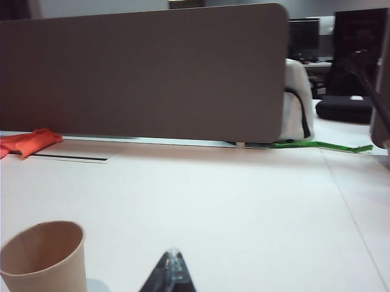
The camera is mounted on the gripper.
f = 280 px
[request] what depth is the paper cup at x=43, y=259 at
(in cm) Digits only.
[reply] 29.2
[request] What's the camera depth reading for pixel x=220, y=58 in cm? Digits only.
[reply] 65.9
[request] For the log: distance between the green strip at x=316, y=145 and the paper cup at x=43, y=259 in cm? Digits only.
[reply] 66.8
[request] For this photo, is the green strip at x=316, y=145 or pixel x=249, y=200 closer to the camera?
[reply] pixel x=249, y=200
[request] Give me the depth of pixel x=259, y=150. (in cm) Digits only.
[reply] 72.7
[request] From this vantage point, how far off is pixel x=131, y=75 in cm? Digits only.
[reply] 72.1
[request] Give the depth of pixel x=12, y=37 relative to the camera. (in cm) Digits only.
[reply] 75.2
